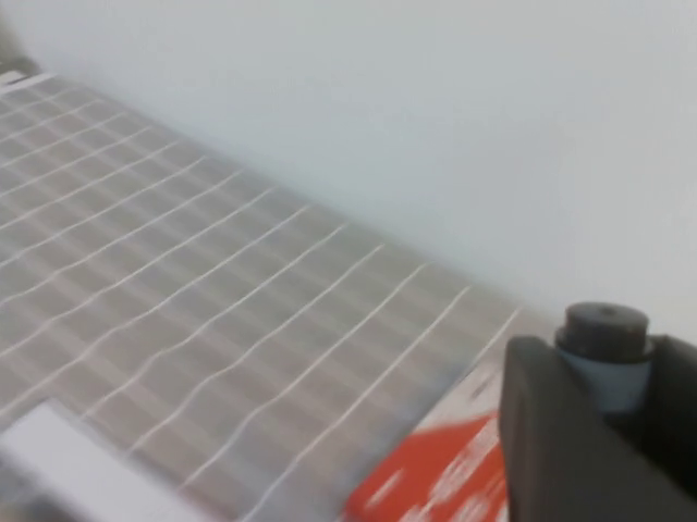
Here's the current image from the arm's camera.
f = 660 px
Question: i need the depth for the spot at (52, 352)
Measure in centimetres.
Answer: I'd estimate 52.2 cm.

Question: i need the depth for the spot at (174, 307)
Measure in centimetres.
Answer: I'd estimate 56.7 cm.

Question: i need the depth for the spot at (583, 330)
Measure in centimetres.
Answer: I'd estimate 10.8 cm.

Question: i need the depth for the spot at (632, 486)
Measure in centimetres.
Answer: I'd estimate 6.8 cm.

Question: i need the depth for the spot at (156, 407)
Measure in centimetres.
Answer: I'd estimate 48.8 cm.

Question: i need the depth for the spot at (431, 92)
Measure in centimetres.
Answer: I'd estimate 52.9 cm.

